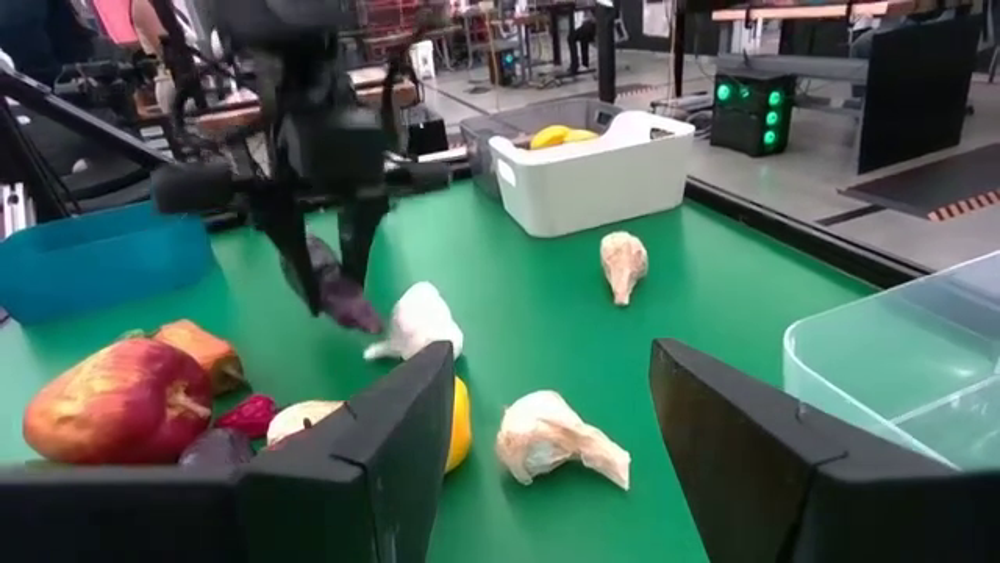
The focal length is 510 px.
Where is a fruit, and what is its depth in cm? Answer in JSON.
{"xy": [119, 413], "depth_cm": 26.1}
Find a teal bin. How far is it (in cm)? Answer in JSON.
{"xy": [96, 260], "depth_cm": 50.4}
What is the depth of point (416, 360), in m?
0.095
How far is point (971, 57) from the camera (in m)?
2.644
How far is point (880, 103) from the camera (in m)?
2.581
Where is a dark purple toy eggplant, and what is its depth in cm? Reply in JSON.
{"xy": [221, 448], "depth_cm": 25.7}
